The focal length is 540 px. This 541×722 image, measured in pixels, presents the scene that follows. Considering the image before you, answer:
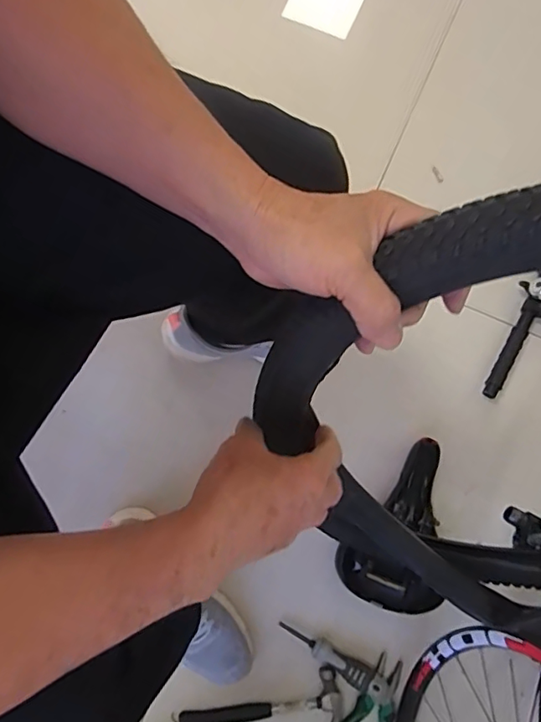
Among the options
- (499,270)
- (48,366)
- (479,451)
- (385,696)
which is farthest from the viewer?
(479,451)

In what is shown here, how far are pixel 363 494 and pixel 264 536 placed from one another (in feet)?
0.690

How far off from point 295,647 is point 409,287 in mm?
655

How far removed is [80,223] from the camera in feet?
1.361

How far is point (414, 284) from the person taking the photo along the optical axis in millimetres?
303

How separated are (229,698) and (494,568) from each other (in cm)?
42.4

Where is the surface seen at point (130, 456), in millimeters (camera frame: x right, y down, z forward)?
(-232, 157, 899)

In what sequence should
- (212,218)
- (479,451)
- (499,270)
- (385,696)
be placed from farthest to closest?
1. (479,451)
2. (385,696)
3. (212,218)
4. (499,270)

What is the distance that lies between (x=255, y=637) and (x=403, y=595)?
22.0cm

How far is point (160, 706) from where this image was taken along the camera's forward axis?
774 mm

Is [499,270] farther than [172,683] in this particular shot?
No

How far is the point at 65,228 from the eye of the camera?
411 millimetres

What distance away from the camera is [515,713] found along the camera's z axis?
24.90 inches

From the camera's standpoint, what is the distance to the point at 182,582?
12.60 inches

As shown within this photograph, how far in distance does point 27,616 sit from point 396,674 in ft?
2.181

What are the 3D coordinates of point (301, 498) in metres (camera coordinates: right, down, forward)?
(0.021, 0.096, 0.378)

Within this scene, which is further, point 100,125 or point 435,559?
point 435,559

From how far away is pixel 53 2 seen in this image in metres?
0.276

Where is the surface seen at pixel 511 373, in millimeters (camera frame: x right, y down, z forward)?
(388, 21, 877)

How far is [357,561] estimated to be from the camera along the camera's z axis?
29.95 inches

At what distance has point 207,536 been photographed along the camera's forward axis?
13.16 inches

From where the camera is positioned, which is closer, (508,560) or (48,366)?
(48,366)

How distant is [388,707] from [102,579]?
0.637 m
